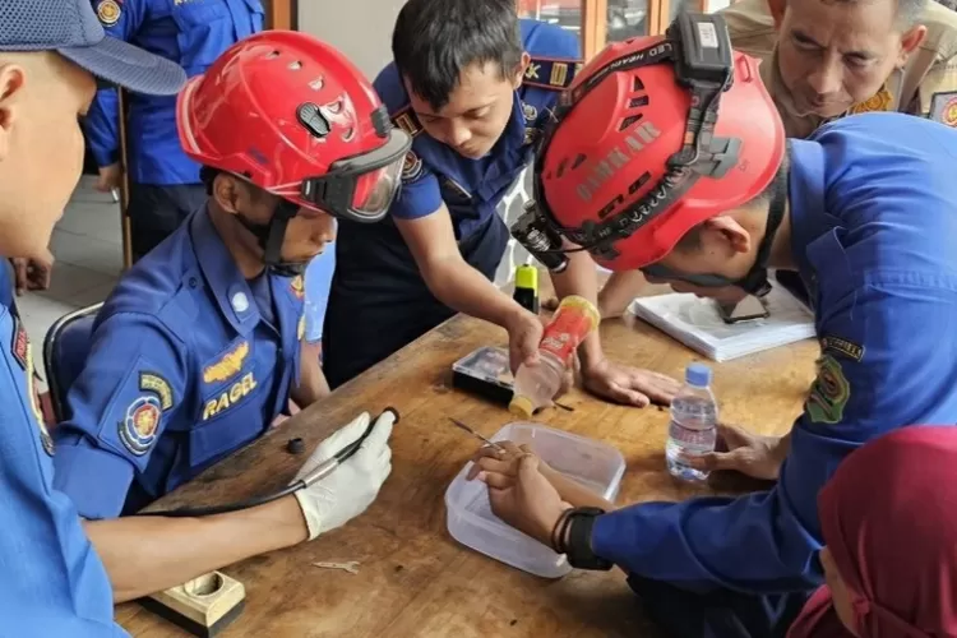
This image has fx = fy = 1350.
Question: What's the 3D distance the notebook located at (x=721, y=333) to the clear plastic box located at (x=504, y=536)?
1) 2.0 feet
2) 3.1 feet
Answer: 1

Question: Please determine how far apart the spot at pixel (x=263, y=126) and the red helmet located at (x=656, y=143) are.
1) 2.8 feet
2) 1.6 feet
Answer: 2

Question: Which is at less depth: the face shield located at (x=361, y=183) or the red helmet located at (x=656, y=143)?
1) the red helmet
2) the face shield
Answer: 1

